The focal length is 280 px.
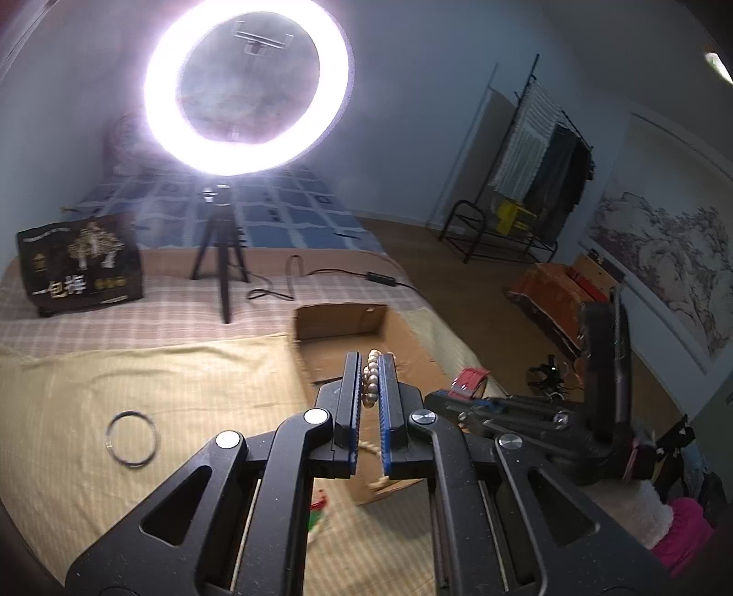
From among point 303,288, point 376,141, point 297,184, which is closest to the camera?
point 303,288

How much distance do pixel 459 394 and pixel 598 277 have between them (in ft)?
6.218

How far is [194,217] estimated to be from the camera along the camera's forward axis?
0.638 metres

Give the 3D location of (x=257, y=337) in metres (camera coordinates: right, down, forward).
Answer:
(-0.162, 0.071, 0.389)

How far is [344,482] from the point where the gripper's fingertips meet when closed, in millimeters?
211

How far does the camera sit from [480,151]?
6.564ft

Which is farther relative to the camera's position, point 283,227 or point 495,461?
point 283,227

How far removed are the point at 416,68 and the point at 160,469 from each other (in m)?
2.062

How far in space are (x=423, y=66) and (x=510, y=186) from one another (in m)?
1.065

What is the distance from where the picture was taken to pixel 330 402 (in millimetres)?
90

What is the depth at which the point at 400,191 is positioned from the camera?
1987 mm

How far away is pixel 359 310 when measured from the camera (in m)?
0.436

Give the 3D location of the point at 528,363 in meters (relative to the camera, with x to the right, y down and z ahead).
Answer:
(0.767, 0.352, 1.160)

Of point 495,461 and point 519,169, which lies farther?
point 519,169

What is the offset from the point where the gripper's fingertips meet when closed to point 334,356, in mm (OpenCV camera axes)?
(-48, 63, 270)

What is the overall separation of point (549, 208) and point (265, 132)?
239.5 centimetres

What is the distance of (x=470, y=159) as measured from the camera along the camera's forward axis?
2.016m

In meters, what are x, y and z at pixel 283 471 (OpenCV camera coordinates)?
(-0.021, 0.045, 0.057)

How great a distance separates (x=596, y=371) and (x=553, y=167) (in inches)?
93.40

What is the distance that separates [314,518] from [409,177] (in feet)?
6.713

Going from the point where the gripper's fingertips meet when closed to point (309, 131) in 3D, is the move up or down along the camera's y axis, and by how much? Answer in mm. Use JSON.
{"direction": "up", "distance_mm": 249}

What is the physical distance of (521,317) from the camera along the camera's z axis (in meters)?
1.524

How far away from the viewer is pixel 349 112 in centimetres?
145.4

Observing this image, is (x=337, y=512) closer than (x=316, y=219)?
Yes

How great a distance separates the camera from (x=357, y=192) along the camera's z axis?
1.846m

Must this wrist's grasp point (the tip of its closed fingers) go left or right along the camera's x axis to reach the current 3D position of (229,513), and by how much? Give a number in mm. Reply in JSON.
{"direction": "left", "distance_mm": 32}

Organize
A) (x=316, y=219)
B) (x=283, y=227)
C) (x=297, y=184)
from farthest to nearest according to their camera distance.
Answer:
(x=297, y=184) > (x=316, y=219) > (x=283, y=227)
